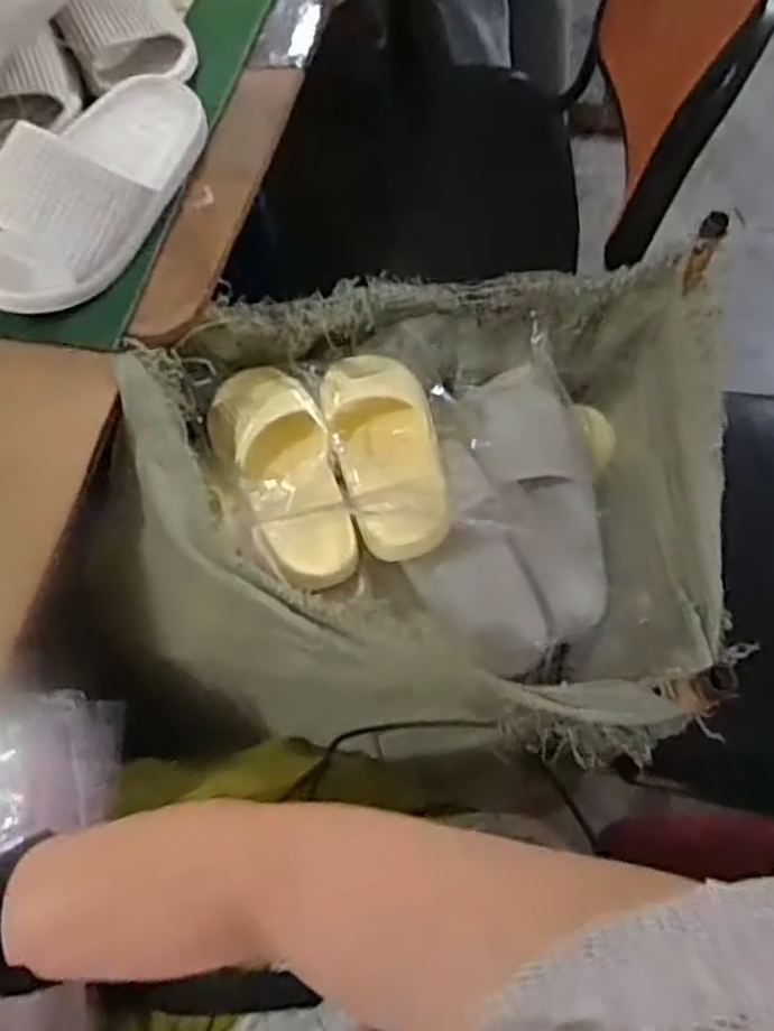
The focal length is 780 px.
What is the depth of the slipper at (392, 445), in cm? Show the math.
Edge pixels: (360, 355), (419, 557)
Actual span across the view ~ 20.4 cm
Span in the image = sqrt((419 - 360)**2 + (557 - 355)**2) = 210 px
Distance from the camera = focal length * actual span / span in the image = 780 * 20.4 / 210 = 75.8 cm
